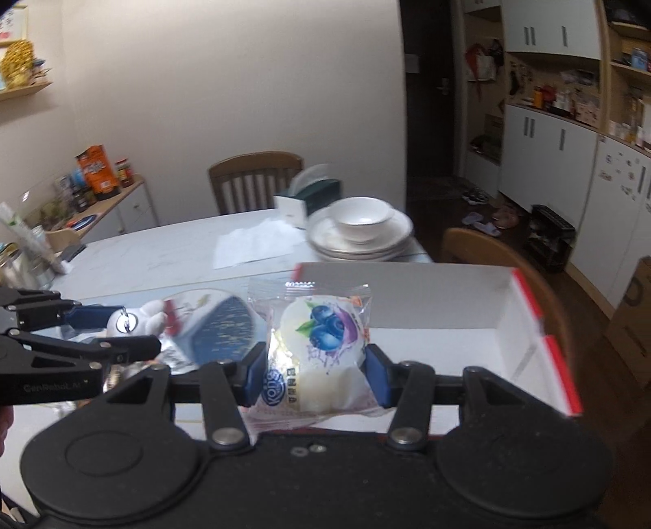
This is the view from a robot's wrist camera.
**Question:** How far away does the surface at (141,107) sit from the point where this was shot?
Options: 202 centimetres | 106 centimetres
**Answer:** 106 centimetres

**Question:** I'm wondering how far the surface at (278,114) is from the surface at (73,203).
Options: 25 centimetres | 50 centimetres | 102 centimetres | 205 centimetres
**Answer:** 102 centimetres

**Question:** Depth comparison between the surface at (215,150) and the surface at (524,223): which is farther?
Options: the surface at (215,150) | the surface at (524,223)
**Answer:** the surface at (524,223)

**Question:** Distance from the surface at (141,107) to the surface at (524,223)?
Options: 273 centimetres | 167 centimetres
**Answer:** 273 centimetres

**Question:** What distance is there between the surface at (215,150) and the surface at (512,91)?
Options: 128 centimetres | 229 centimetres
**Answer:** 229 centimetres

